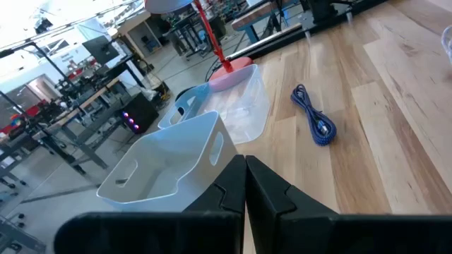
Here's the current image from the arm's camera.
Q1. What's the lateral misalignment of the white bin near (173,162) relative to the jaws?
A. right by 0.118 m B. left by 0.118 m
A1. B.

